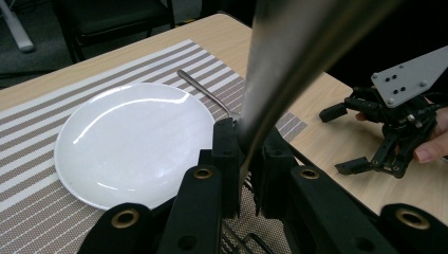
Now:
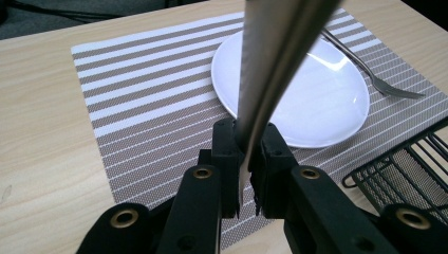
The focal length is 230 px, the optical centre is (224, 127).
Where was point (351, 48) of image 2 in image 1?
[210, 87]
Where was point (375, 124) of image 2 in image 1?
hidden
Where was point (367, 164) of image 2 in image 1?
hidden
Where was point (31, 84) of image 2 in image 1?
out of view
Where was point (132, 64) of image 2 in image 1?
out of view
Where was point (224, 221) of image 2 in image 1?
out of view
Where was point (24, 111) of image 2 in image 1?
out of view
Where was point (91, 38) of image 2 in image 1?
out of view
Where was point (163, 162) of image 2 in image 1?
out of view
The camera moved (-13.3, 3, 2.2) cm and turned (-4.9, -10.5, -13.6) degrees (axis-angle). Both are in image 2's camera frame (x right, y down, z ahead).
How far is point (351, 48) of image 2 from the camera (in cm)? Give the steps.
In image 1: (210, 87)
Lens distortion: small
Corrected for the turn = (210, 87) rotated by (4.9, 10.5, 13.6) degrees = (265, 69)
Parallax in x = 265 - 351 = -86 px
Pixels from centre = 265 - 224 = 41 px
Depth = (focal length * move right - pixels from centre * move ahead) / parallax = (230 * (-13.3) - 41 * 2.2) / (-86) = (-3059 - 90.2) / (-86) = -3149.2 / (-86) = 36.6 cm
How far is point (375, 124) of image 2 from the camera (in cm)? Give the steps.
In image 1: hidden, so can't triangulate
Depth ~ 28.6 cm
